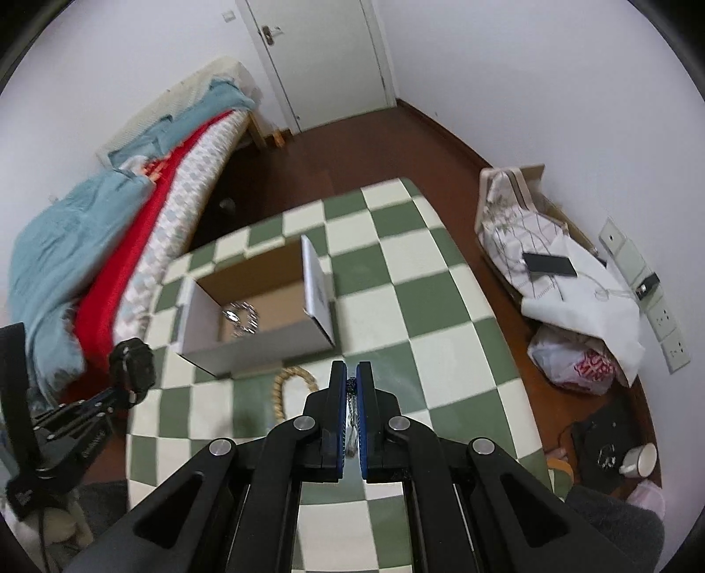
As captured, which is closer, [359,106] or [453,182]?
[453,182]

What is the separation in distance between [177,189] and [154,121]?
1.590 m

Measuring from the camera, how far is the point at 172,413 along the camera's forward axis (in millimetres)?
304

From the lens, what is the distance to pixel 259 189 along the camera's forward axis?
149.2 centimetres

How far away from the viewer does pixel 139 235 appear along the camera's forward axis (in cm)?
58.3

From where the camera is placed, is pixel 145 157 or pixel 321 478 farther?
pixel 145 157

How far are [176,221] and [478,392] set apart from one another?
2.716 ft

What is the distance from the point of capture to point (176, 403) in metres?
0.313

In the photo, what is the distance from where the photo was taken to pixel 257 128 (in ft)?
5.894

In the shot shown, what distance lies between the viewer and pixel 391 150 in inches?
55.30

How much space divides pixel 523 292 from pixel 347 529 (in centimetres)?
61.7

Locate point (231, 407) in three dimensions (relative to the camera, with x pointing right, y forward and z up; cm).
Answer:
(-14.8, 29.4, -13.3)

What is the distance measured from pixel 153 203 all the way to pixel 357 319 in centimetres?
82.5

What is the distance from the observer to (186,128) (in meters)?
1.305

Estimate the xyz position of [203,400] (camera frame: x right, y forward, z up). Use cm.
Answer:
(-19.6, 30.7, -13.5)

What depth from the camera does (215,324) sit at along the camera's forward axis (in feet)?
1.184

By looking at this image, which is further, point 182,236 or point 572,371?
point 182,236

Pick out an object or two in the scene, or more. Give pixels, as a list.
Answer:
- chain (350, 419)
- blue blanket (65, 247)
- door (326, 57)
